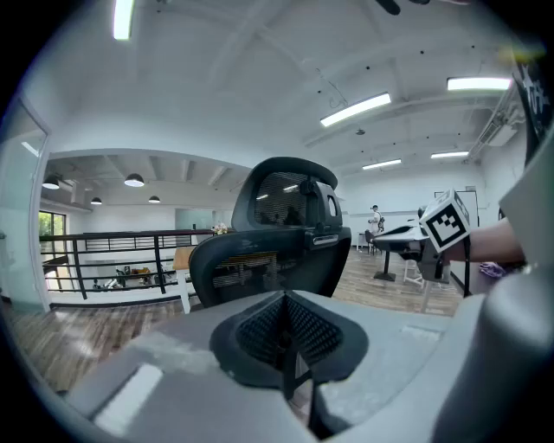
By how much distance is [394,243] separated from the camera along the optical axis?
0.191 meters
